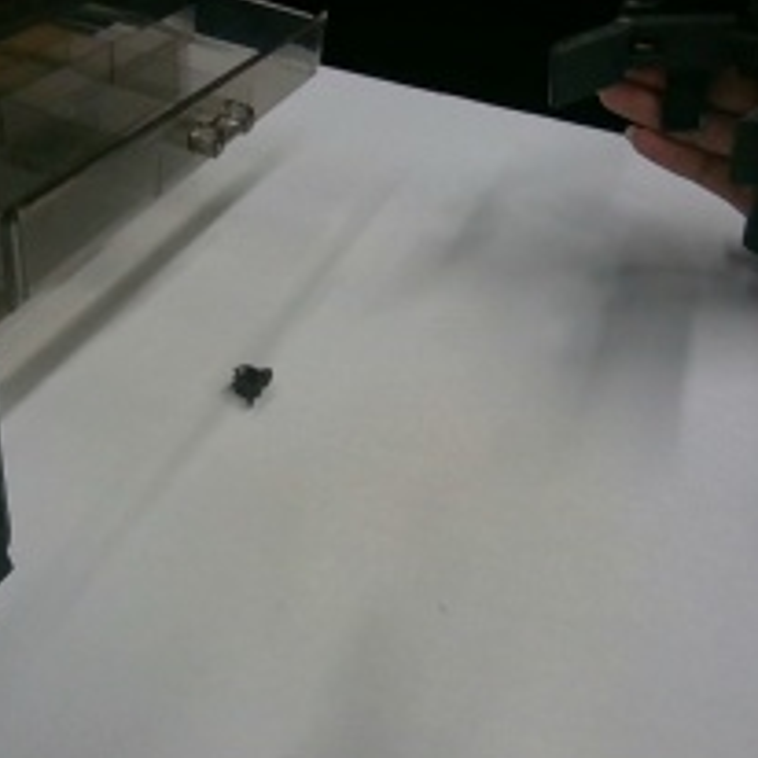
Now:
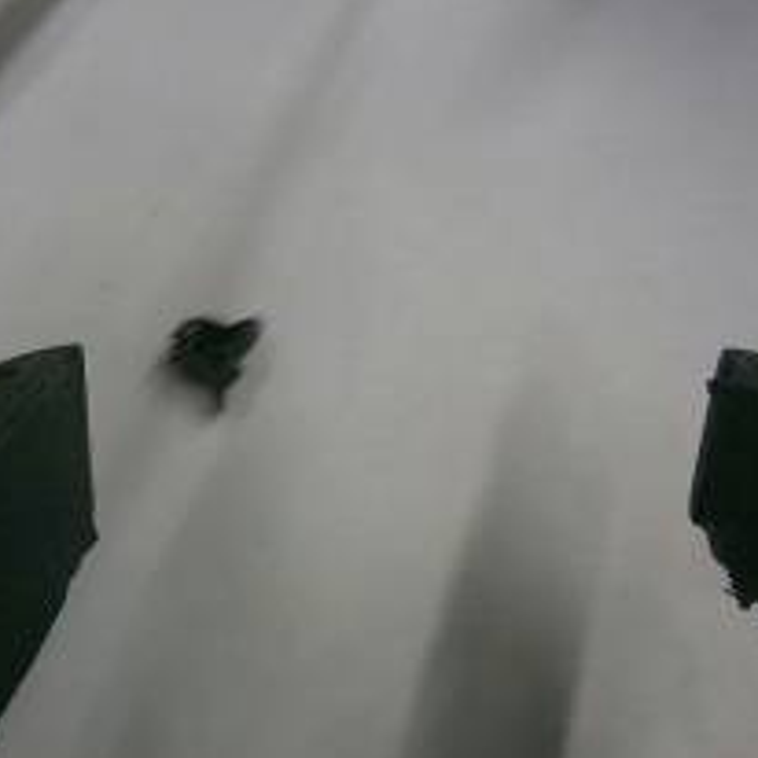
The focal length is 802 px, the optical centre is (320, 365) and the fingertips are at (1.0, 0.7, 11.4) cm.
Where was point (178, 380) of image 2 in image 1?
[233, 394]
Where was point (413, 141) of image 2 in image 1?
[354, 314]
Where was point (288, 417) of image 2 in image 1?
[282, 413]
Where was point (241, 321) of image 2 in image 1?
[264, 368]
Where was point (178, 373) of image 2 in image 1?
[233, 389]
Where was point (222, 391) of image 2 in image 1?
[252, 400]
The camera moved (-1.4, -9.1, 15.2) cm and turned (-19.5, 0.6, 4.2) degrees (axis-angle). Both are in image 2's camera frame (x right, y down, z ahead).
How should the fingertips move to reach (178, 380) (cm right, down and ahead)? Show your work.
Match in image 1: (233, 394)
Lens distortion: small
With the camera's turn undone = (233, 394) rotated by (19.5, -0.6, -4.2) degrees = (212, 120)
Shift in y = 120 − 380 = -260 px
Pixels from centre = 120 − 365 = -245 px
Depth = (focal length × move down − pixels from centre × move ahead) ÷ shift = (802 × (-9.1) − (-245) × 15.2) ÷ (-260) = (-7298.2 − (-3724)) ÷ (-260) = -3574.2 ÷ (-260) = 13.7 cm
Right of the camera = (x − centre x) × depth ÷ focal length = (178 − 320) × 13.7 ÷ 802 = -2.4 cm
Down from the camera = (y − centre y) × depth ÷ focal length = (380 − 365) × 13.7 ÷ 802 = 0.3 cm
Offset = (right, down, depth) − fingertips = (-2.4, 0.3, 13.7) − (1.0, 0.7, 11.4) = (-3.4, -0.4, 2.3) cm
Between the fingers? no
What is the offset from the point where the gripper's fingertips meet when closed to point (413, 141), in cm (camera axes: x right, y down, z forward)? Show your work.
Match in image 1: (354, 314)
Lens distortion: small
With the camera's turn undone = (354, 314) rotated by (19.5, -0.6, -4.2) degrees = (333, 20)
Shift in y = 20 − 141 = -121 px
Pixels from centre = 20 − 365 = -345 px
Depth = (focal length × move down − pixels from centre × move ahead) ÷ shift = (802 × (-9.1) − (-345) × 15.2) ÷ (-121) = (-7298.2 − (-5244)) ÷ (-121) = -2054.2 ÷ (-121) = 17.0 cm
Right of the camera = (x − centre x) × depth ÷ focal length = (413 − 320) × 17.0 ÷ 802 = 2.0 cm
Down from the camera = (y − centre y) × depth ÷ focal length = (141 − 365) × 17.0 ÷ 802 = -4.7 cm
Offset = (right, down, depth) − fingertips = (2.0, -4.7, 17.0) − (1.0, 0.7, 11.4) = (1.0, -5.4, 5.6) cm
Between the fingers? no
